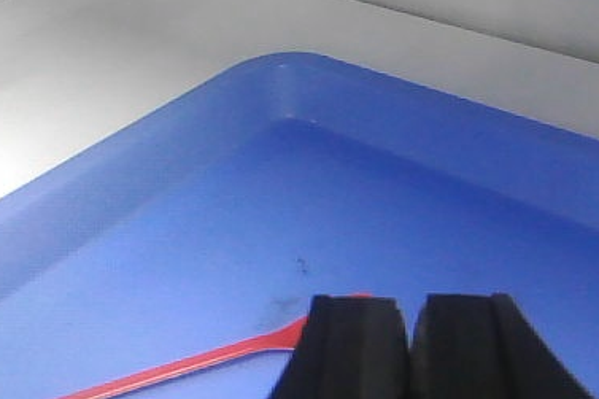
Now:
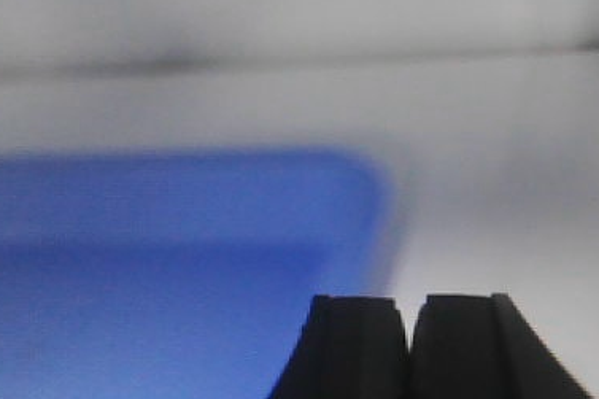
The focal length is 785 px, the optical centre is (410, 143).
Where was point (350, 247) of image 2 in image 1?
out of view
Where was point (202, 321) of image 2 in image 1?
out of view
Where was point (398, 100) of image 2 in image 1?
out of view
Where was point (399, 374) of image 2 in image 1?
on the gripper
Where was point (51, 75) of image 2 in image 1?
[481, 46]
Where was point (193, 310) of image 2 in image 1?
out of view
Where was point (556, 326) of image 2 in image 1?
out of view
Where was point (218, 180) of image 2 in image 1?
out of view
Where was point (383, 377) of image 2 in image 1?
on the gripper
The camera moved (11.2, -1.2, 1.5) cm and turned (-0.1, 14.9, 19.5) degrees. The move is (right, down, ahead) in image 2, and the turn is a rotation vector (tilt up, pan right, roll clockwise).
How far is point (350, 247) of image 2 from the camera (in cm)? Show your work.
Match in image 1: out of view, so can't triangulate
Depth: about 30.7 cm
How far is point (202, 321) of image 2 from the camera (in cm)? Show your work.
Match in image 1: out of view, so can't triangulate
Depth: about 29.0 cm
